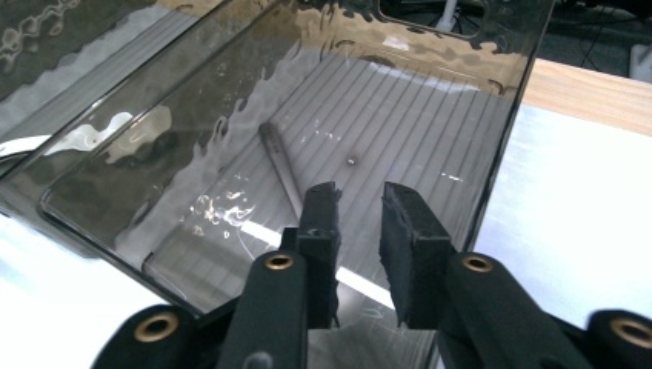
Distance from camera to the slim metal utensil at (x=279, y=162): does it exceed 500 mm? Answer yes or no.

no

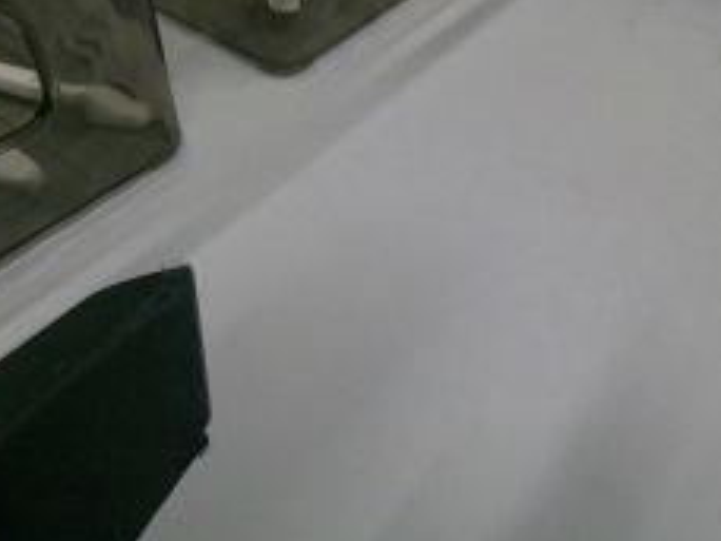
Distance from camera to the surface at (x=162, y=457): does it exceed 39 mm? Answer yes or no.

yes

